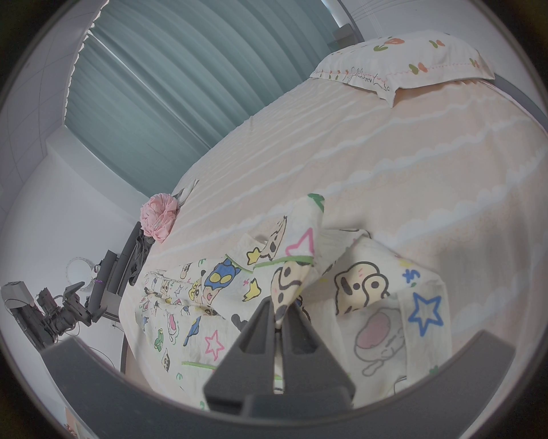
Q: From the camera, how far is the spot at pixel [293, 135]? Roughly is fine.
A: 31 centimetres
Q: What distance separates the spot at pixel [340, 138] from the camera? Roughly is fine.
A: 21 centimetres
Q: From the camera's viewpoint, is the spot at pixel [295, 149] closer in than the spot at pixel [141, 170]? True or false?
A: True
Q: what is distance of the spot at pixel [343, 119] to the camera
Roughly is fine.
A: 23 centimetres
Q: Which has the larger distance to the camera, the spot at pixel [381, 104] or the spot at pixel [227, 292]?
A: The spot at pixel [381, 104]
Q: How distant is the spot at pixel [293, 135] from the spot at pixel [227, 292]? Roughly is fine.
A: 33 centimetres
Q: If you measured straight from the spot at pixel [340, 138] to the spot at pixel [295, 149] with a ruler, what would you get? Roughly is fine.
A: 9 centimetres
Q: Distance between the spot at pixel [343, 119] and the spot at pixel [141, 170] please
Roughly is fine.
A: 255 centimetres
